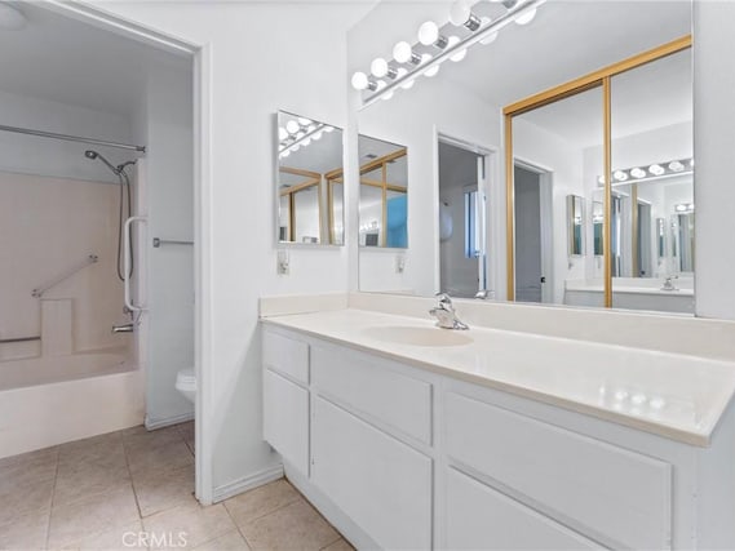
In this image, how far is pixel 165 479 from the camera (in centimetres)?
174

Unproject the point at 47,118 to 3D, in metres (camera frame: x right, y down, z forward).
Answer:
(-2.56, -1.26, 2.76)

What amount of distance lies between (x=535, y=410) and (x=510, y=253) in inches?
34.3

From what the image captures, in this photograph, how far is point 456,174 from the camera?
168 cm

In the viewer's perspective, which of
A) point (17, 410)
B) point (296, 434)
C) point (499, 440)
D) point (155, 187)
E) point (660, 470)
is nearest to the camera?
point (660, 470)

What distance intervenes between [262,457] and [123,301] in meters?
2.32

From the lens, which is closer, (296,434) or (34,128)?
(296,434)

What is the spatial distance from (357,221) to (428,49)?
914 millimetres

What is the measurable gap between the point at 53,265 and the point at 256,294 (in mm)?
2374

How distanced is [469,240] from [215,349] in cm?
124

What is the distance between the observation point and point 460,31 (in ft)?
5.22

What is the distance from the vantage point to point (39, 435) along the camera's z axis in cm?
198

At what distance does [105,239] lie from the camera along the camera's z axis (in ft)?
10.1

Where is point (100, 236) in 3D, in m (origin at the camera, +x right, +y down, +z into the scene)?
(-2.36, -0.34, 3.07)

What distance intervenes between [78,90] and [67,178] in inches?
28.9

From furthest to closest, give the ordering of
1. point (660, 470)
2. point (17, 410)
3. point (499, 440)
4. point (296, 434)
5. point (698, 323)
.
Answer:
point (17, 410)
point (296, 434)
point (698, 323)
point (499, 440)
point (660, 470)

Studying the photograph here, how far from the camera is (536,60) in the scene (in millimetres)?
1384

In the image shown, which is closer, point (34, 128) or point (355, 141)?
point (355, 141)

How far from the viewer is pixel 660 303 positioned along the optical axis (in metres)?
1.09

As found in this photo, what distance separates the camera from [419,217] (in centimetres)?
190

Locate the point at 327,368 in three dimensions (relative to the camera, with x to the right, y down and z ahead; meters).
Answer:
(-0.15, 0.34, 1.31)

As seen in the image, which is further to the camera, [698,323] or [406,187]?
[406,187]

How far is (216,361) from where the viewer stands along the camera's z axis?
1599 mm
